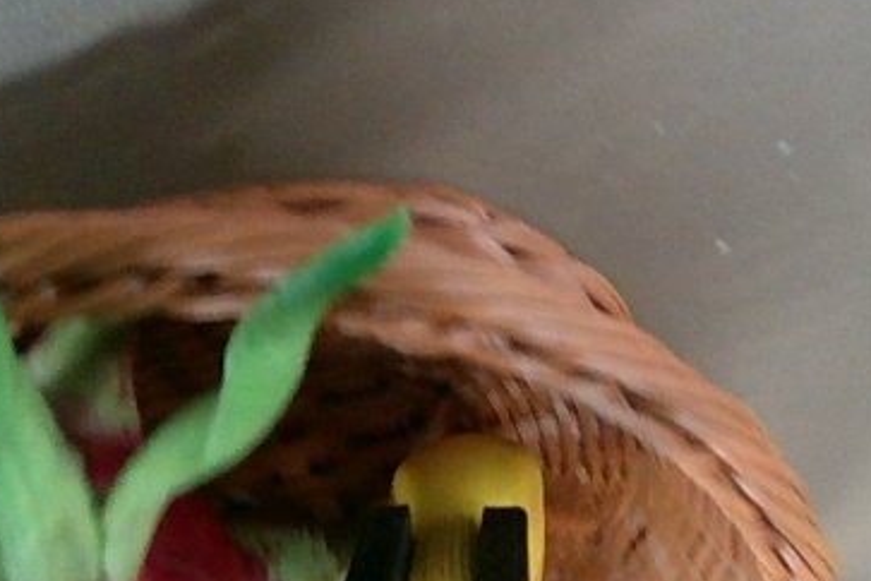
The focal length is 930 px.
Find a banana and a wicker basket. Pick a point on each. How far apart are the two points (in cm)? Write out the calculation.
Banana: at (454, 565), depth ≈ 14.6 cm
Wicker basket: at (673, 454), depth ≈ 16.4 cm
Offset in the image plane ≈ 4.0 cm
Depth offset = 16.4 - 14.6 = 1.8 cm
Straight-line distance = √(offset in the image plane² + depth offset²) = √(4.0² + 1.8²) = 4.4 cm
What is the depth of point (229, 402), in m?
0.128
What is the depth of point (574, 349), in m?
0.153
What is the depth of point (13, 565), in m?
0.138
